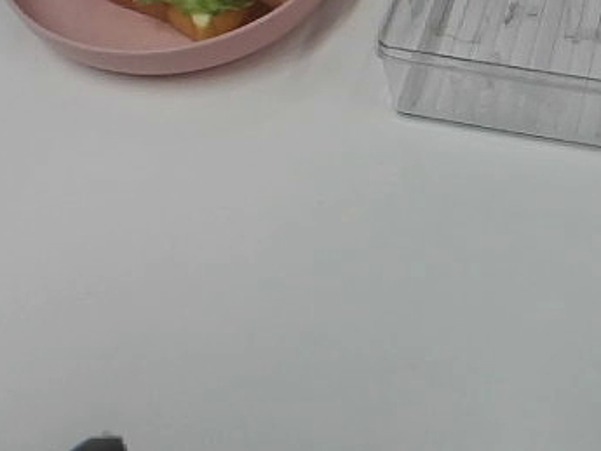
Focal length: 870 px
the spot at pixel x=465, y=213 depth (from camera)	0.42 meters
the spot at pixel x=46, y=162 depth from viewpoint	0.47 meters
viewer distance to the spot at pixel x=378, y=173	0.44 meters
measured distance the spot at pixel x=316, y=138 to the spot at pixel x=465, y=213	0.09 meters
the spot at pixel x=316, y=138 depth value	0.46 meters
the spot at pixel x=549, y=77/the spot at pixel x=265, y=74 farther from lens	the spot at pixel x=265, y=74
